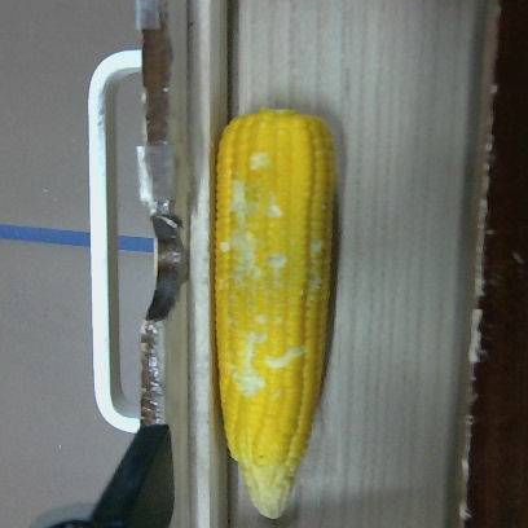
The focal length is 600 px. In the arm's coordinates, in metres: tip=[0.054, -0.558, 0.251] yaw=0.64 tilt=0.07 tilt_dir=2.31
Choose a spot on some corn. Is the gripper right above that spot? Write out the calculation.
Corn: at (276, 159)
Going straight down, the gripper lands at: (337, 352)
Gap right in the picture ≈ -0.022 m
Gap up in the picture ≈ 0.078 m
Picture right, in the arm's axes = (cos(yaw), sin(yaw)) = (cos(0.64), sin(0.64)) = (0.802, 0.597)
Picture up, in the arm's axes = (-sin(yaw), cos(yaw)) = (-0.597, 0.802)
Move = gap right * picture right + gap up * picture up = -0.022 * (0.802, 0.597) + 0.078 * (-0.597, 0.802) = (-0.064, 0.049) m
New position = tip + move = (0.054, -0.558) + (-0.064, 0.049) = (-0.010, -0.509) m
Distance to move = sqrt((-0.064)^2 + 0.049^2) = 0.081 m
Lined up (within 0.02 m)? 0.081 >= 0.02, so no
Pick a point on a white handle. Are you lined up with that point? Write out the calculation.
White handle: at (121, 65)
Going straight down, the gripper lands at: (337, 352)
Gap right in the picture ≈ -0.088 m
Gap up in the picture ≈ 0.120 m
Picture right, in the arm's axes = (cos(yaw), sin(yaw)) = (cos(0.64), sin(0.64)) = (0.802, 0.597)
Picture up, in the arm's axes = (-sin(yaw), cos(yaw)) = (-0.597, 0.802)
Move = gap right * picture right + gap up * picture up = -0.088 * (0.802, 0.597) + 0.120 * (-0.597, 0.802) = (-0.142, 0.044) m
New position = tip + move = (0.054, -0.558) + (-0.142, 0.044) = (-0.088, -0.514) m
Distance to move = sqrt((-0.142)^2 + 0.044^2) = 0.149 m
Lined up (within 0.02 m)? 0.149 >= 0.02, so no
